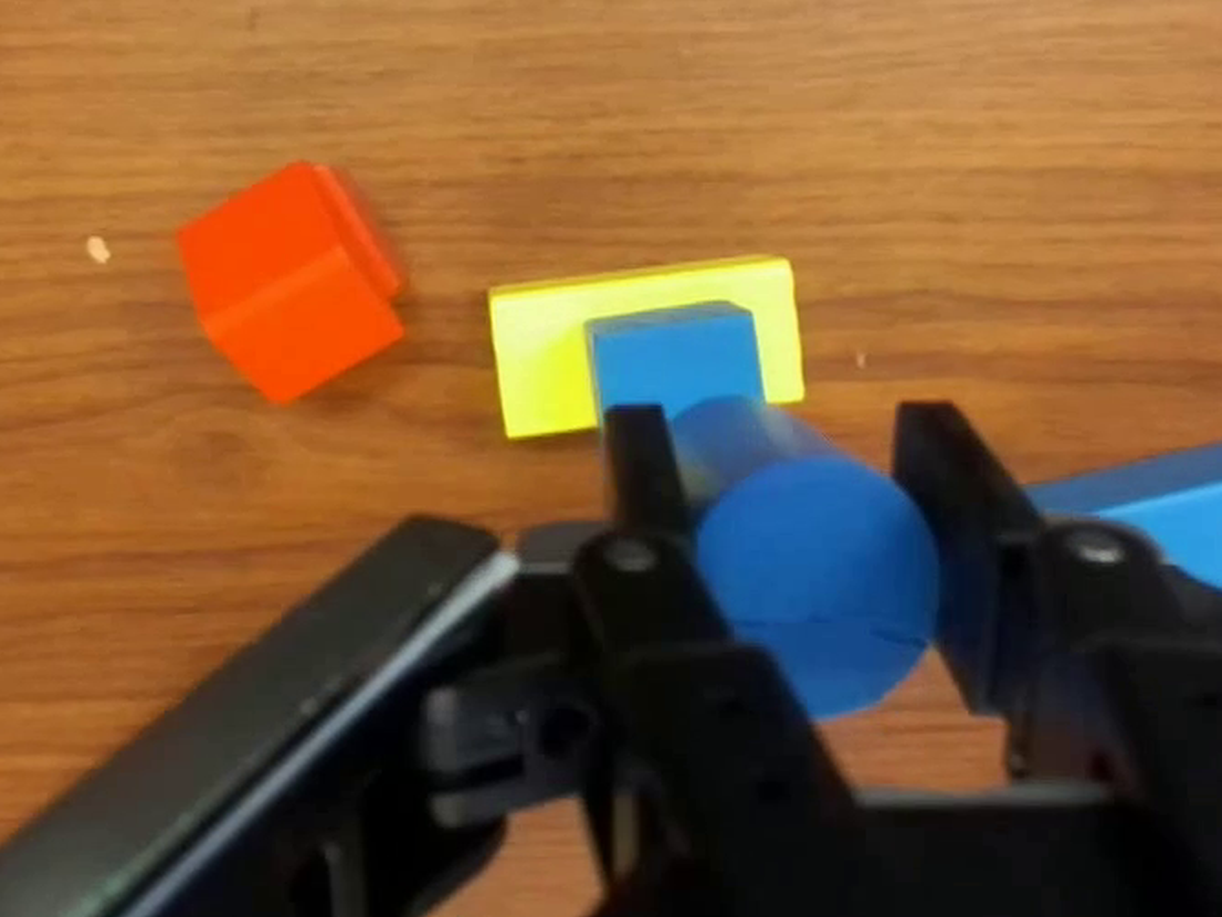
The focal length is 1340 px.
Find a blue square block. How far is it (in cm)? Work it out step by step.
Pixel: (674, 357)
Opposite edges: (592, 374), (756, 348)
Size in the image = √((756 - 592)² + (374 - 348)²) = 166 px
Actual size ≈ 3.0 cm
Distance = focal length × actual size / size in the image = 1340 × 3.0 / 166 = 24.2 cm
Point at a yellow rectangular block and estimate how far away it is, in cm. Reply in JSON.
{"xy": [545, 311], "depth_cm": 27.2}
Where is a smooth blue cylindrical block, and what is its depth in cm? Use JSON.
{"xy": [813, 534], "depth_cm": 15.3}
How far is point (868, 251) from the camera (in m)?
0.30
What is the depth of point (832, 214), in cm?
30.2
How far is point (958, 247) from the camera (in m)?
0.30
